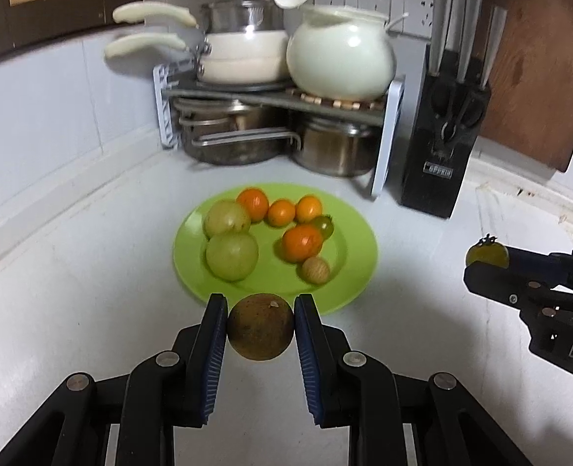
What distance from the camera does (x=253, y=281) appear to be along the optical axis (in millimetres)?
295

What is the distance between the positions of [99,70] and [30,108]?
5.09 inches

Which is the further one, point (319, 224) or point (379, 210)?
point (379, 210)

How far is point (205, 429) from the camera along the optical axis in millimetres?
183

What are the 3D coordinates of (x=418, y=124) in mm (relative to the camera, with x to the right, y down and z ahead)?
(177, -141, 357)

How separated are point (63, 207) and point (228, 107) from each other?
298 mm

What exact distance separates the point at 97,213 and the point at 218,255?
24.0 cm

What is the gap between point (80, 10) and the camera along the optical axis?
313 millimetres

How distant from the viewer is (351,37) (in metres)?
0.305

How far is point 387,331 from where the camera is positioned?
0.260 metres

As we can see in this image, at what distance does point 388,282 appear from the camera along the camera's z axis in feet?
1.012

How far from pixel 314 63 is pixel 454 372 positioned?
1.222 feet

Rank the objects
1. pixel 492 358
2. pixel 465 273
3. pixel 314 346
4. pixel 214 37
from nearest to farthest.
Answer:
pixel 314 346
pixel 465 273
pixel 492 358
pixel 214 37

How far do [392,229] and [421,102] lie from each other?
0.168 m

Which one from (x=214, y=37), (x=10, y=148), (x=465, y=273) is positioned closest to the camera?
(x=465, y=273)

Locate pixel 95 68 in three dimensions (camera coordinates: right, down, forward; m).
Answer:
(-0.290, -0.256, 0.350)

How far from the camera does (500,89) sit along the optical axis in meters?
0.377

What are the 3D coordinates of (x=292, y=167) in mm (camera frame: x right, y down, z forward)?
(11, -109, 499)

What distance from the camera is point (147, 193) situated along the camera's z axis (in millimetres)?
422

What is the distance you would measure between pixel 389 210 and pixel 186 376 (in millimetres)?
386

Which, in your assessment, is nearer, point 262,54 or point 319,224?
point 319,224

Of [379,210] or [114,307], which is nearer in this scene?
[114,307]

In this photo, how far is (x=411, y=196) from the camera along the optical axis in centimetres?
40.6
